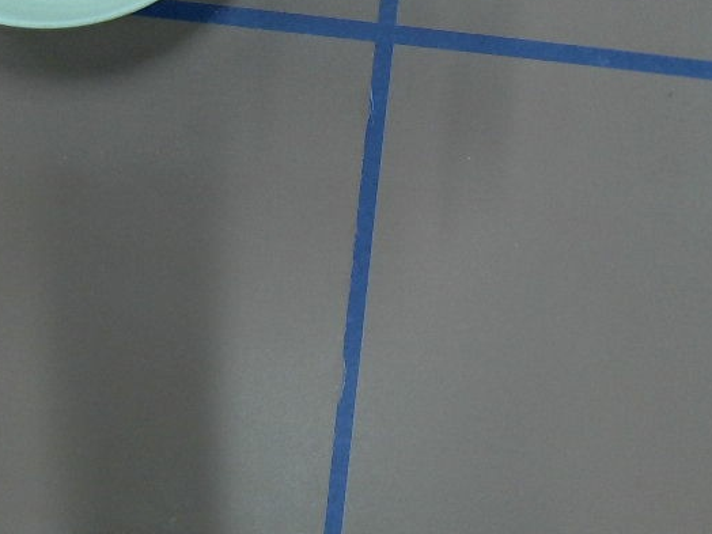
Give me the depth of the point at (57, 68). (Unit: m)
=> Depth: 0.34 m.
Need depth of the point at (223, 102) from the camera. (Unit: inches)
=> Depth: 14 in.
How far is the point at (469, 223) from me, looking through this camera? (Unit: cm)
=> 37 cm.
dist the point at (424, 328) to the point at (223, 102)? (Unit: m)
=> Approximately 0.17 m.
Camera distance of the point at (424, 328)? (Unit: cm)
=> The depth is 37 cm.
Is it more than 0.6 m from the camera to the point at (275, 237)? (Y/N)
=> N.
